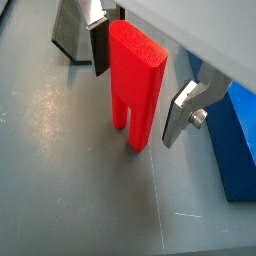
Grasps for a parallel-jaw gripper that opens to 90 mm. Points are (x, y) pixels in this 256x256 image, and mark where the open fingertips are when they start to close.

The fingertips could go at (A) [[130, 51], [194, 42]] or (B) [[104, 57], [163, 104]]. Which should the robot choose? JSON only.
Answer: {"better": "B", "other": "finger_hits_object"}

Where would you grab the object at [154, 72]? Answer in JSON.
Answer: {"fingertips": [[99, 60], [171, 98]]}

